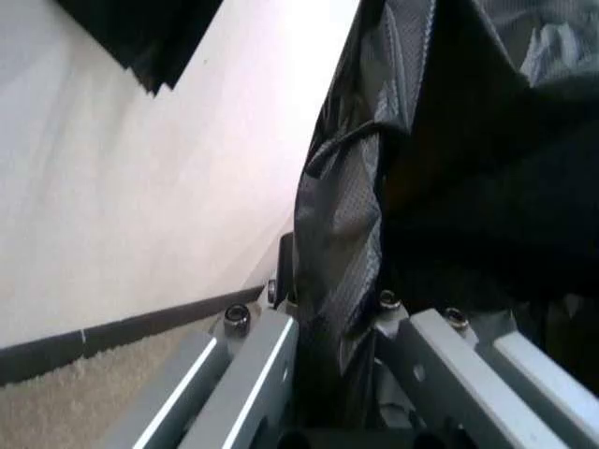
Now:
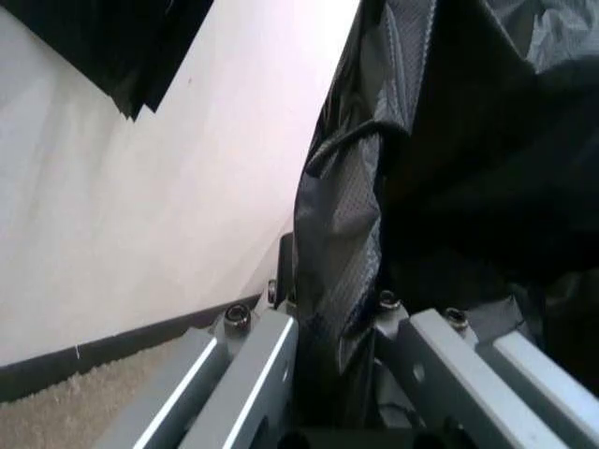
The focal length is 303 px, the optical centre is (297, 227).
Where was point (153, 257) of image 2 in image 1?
[161, 243]
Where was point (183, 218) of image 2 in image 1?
[193, 204]
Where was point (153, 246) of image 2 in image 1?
[162, 231]
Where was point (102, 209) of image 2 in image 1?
[112, 189]
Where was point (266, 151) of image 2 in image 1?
[276, 139]
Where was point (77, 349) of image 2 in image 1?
[82, 333]
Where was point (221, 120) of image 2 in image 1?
[234, 104]
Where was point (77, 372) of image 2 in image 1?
[82, 356]
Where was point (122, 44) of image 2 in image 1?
[141, 14]
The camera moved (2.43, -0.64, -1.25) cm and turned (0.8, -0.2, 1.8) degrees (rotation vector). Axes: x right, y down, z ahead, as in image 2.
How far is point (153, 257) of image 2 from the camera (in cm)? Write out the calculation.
In image 1: (161, 243)
Lens distortion: small, but non-square pixels can throw off triangulation
Depth by eye ≈ 58.1 cm
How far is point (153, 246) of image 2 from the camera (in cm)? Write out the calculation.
In image 1: (162, 231)
Lens distortion: small
Corrected for the turn = (162, 231) rotated by (-0.8, 0.2, -1.8) degrees = (163, 239)
Disparity in x = 163 - 153 = 10 px
Pixels from centre = 163 - 297 = -134 px
Depth = (focal length * move right - pixels from centre * move ahead) / disparity = (303 * 2.43 - (-134) * (-1.25)) / 10 = (736.29 - 167.5) / 10 = 568.79 / 10 = 56.9 cm
